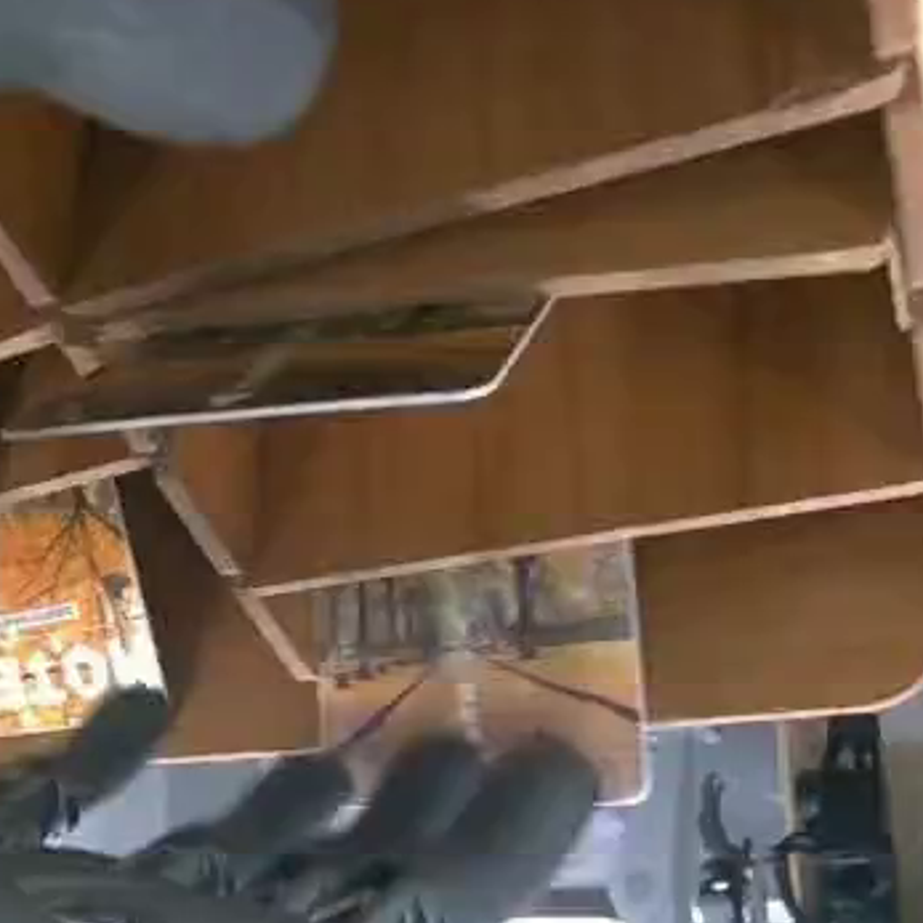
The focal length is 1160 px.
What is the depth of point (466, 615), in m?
0.181
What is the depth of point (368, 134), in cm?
13.4
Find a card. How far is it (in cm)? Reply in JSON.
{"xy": [485, 650], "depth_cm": 18.0}
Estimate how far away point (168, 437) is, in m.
0.168
